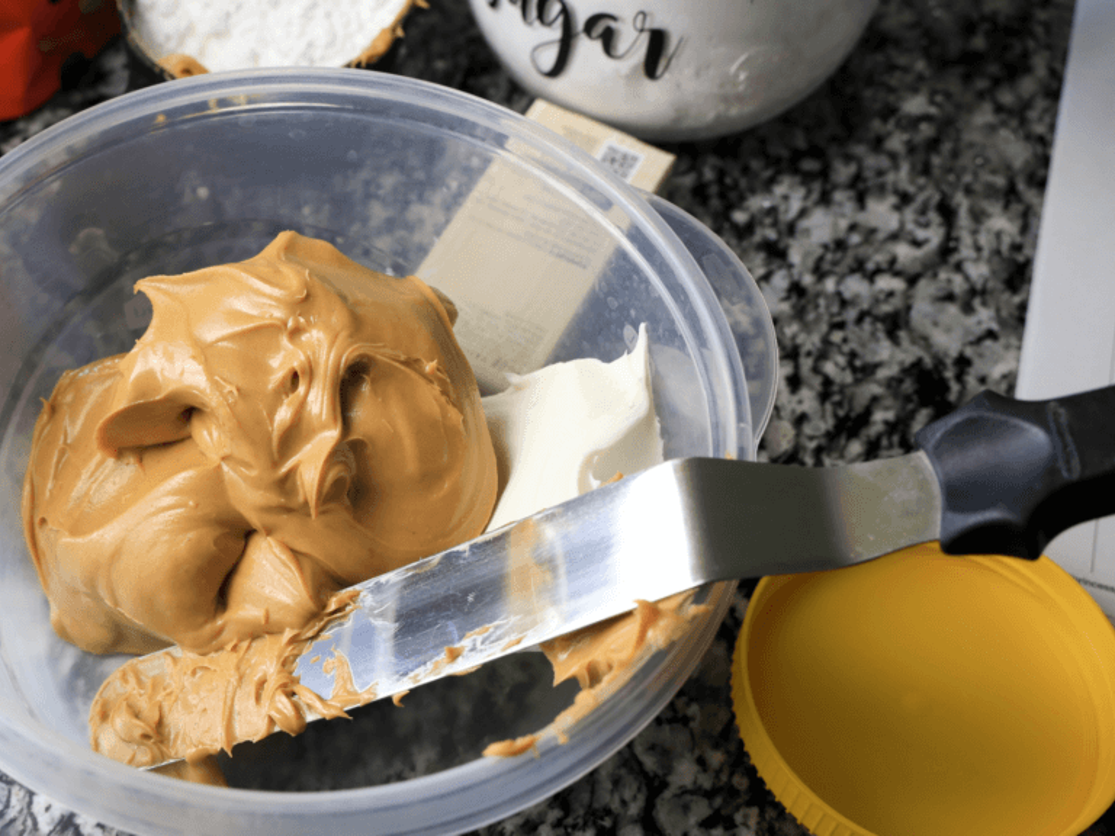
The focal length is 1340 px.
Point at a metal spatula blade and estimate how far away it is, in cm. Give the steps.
Position in the image: (619, 560)
Edges: (301, 659), (935, 476)
Apparent size = √((935 - 301)² + (659 - 476)²) = 660 px
True size ≈ 13.5 cm
Depth = focal length · true size / apparent size = 1340 · 13.5 / 660 = 27.4 cm
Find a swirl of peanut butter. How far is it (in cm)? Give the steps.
Position in the image: (256, 456)
Edges: (37, 568), (456, 344)
Apparent size = √((456 - 37)² + (568 - 344)²) = 475 px
True size ≈ 11.2 cm
Depth = focal length · true size / apparent size = 1340 · 11.2 / 475 = 31.6 cm
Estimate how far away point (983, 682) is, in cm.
30.8
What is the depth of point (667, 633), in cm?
26.9
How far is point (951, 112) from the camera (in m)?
0.432
